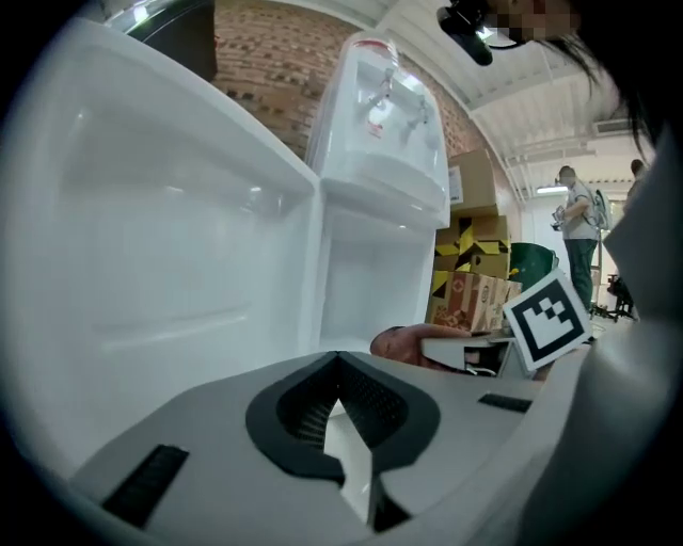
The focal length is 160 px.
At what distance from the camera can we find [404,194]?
0.800ft

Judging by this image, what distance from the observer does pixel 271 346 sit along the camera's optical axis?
0.19 m

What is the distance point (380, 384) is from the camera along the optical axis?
66 millimetres

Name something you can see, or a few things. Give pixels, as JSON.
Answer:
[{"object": "green bin", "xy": [530, 267]}, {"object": "person", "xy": [578, 229]}]

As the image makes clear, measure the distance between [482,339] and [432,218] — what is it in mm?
247

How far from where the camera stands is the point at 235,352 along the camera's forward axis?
146 millimetres

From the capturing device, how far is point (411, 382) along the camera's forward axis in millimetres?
64

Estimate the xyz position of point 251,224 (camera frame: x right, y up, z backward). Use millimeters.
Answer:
(-95, 50, -153)

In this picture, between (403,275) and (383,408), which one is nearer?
(383,408)

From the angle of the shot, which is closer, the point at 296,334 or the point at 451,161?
the point at 296,334

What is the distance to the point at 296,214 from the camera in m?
0.19

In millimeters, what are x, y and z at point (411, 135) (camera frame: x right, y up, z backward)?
(162, 319, -292)

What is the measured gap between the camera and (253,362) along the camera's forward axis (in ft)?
0.55

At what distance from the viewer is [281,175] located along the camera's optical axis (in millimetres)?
150

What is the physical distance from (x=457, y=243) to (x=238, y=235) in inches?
28.72

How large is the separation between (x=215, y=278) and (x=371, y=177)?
0.23m

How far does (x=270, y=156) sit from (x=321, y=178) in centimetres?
8.6

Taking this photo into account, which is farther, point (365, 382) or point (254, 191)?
point (254, 191)
